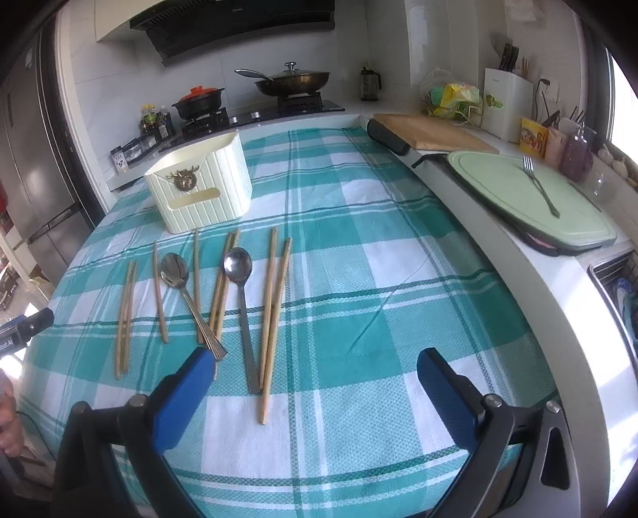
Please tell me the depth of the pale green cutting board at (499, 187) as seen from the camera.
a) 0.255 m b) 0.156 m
a) 0.255 m
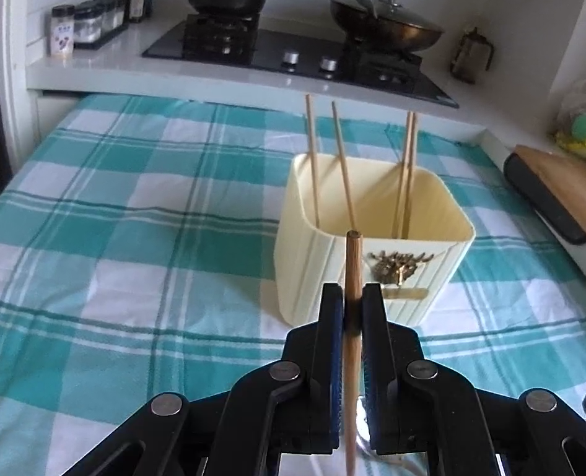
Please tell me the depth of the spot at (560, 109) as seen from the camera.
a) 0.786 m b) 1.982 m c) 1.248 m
a) 0.786 m
